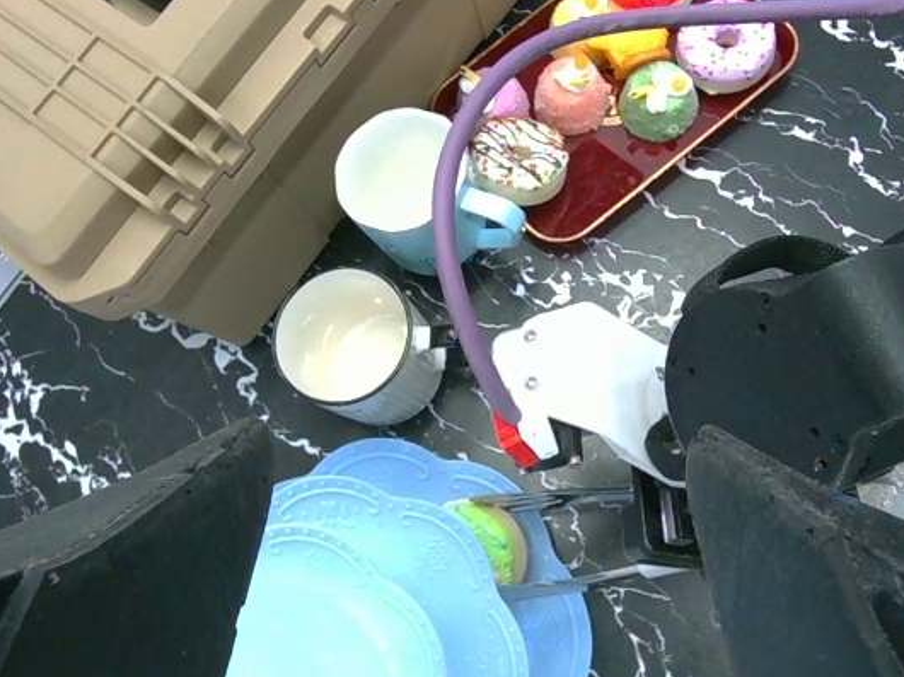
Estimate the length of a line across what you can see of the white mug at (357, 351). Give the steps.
Actual span ≈ 8.3 cm
Edge pixels: (309, 400), (408, 301)
Apparent span = √((408 - 309)² + (400 - 301)²) = 140 px
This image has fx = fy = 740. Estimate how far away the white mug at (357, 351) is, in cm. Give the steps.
Distance = focal length · actual span / apparent span = 740 · 8.3 / 140 = 43.9 cm
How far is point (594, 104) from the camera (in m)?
0.532
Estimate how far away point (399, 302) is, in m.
0.442
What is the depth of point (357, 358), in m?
0.440
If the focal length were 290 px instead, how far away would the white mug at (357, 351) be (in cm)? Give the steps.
Distance = focal length · actual span / apparent span = 290 · 8.3 / 140 = 17.2 cm
